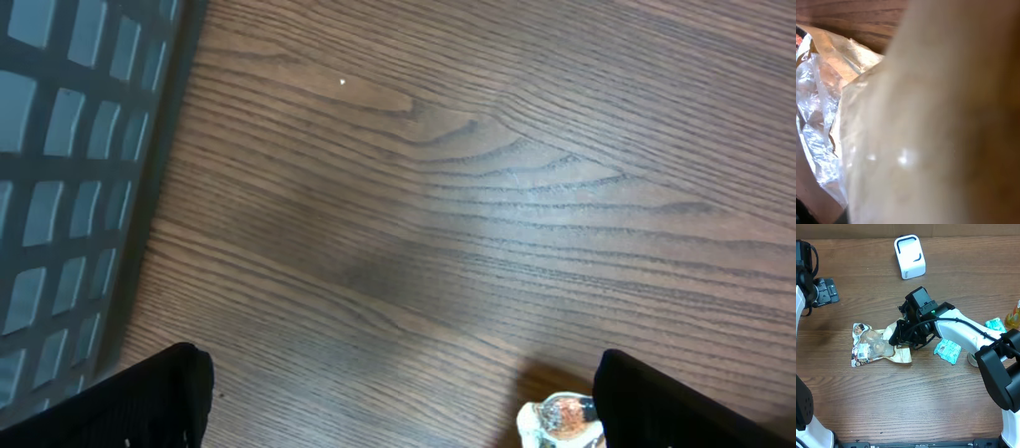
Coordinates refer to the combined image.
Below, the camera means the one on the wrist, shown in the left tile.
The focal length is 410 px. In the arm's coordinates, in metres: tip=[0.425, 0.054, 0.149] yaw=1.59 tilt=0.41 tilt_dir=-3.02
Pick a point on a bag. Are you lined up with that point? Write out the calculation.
Bag: at (562, 421)
Where the gripper would land: (409, 267)
Gap right in the image: about 0.094 m
Gap up in the image: about -0.091 m
Image right, in the arm's axes = (cos(yaw), sin(yaw)) = (cos(1.59), sin(1.59)) = (-0.019, 1.000)
Image up, in the arm's axes = (-sin(yaw), cos(yaw)) = (-1.000, -0.019)
Move = gap right * image right + gap up * image up = 0.094 * (-0.019, 1.000) + (-0.091) * (-1.000, -0.019) = (0.089, 0.096) m
Target = tip + move = (0.425, 0.054) + (0.089, 0.096) = (0.514, 0.150) m
Length of the move = sqrt(0.089^2 + 0.096^2) = 0.131 m
Lined up (within 0.02 m)? 0.131 >= 0.02, so no
